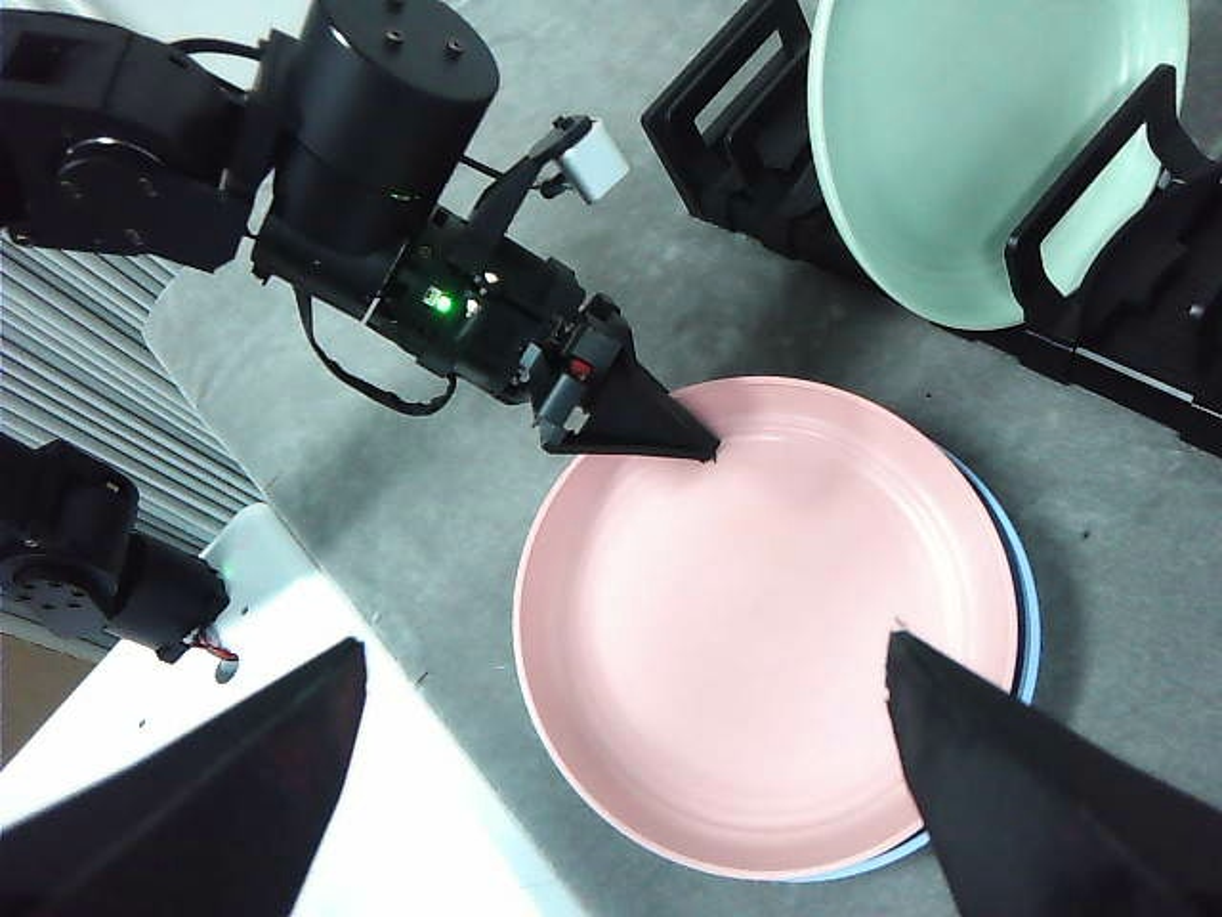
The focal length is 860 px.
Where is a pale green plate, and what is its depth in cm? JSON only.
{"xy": [974, 134], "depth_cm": 37.3}
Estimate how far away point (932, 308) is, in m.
0.361
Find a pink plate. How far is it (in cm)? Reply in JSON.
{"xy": [764, 612], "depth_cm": 38.8}
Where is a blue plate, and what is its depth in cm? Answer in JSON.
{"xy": [1028, 612], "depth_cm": 33.0}
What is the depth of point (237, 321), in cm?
72.8
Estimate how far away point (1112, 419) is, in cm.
37.0
